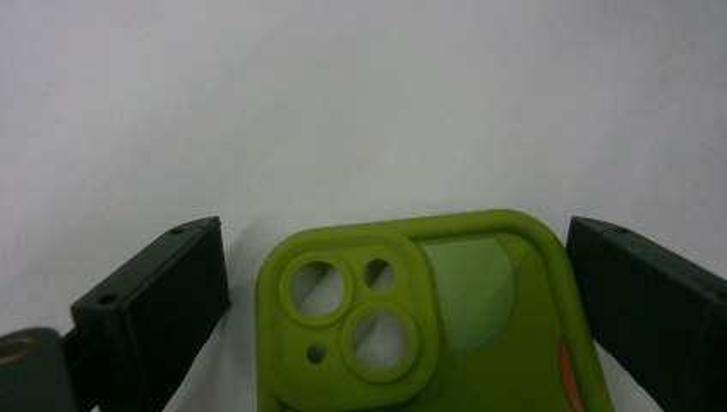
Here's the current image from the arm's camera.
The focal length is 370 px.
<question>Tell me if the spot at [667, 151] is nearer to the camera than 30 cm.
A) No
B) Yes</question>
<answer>B</answer>
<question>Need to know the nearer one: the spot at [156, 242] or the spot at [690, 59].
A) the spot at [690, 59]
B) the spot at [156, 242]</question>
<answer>B</answer>
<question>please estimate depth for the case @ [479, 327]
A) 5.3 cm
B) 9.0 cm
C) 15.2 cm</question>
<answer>B</answer>
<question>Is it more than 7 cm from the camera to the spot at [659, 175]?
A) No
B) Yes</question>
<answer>B</answer>
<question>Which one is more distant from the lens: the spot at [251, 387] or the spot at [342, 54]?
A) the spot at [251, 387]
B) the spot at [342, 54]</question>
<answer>B</answer>
